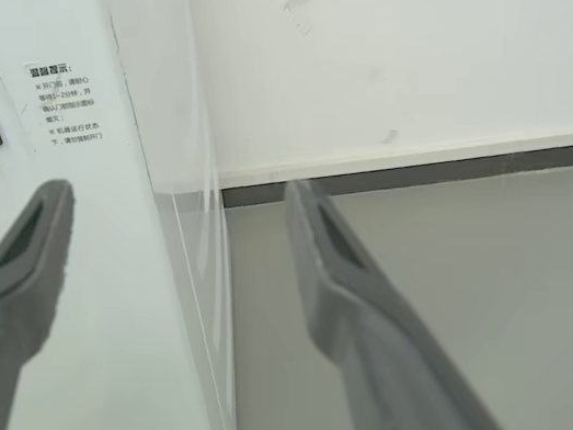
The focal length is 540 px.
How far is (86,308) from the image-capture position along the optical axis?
0.36 m

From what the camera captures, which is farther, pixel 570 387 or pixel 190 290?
pixel 570 387

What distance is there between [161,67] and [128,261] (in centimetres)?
15.5

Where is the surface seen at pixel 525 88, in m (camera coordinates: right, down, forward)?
(0.383, -0.210, 0.962)

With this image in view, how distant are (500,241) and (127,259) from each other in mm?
720

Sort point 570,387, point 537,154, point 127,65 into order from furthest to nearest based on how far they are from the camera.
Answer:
point 537,154
point 570,387
point 127,65

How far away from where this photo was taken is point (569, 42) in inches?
36.26

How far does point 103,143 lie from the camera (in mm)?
287

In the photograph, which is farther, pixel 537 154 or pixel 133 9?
pixel 537 154

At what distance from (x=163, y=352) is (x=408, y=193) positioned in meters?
0.73

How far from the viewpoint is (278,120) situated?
3.146ft

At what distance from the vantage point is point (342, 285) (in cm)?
9.0

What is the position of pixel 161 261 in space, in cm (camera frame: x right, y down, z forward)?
(-7.9, 3.0, 34.1)

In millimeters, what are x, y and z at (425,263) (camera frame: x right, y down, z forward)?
(204, 71, 891)

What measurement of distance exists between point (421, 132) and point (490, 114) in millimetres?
112

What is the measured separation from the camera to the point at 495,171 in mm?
1046

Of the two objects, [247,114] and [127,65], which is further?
[247,114]

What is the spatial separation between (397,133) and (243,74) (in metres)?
0.29

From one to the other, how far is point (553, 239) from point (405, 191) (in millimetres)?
239

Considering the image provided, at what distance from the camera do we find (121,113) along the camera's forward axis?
0.911ft

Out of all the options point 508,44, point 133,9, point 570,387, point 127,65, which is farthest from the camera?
point 508,44

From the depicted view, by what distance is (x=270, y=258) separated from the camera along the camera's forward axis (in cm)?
92.8

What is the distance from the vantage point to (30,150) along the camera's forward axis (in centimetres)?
28.4
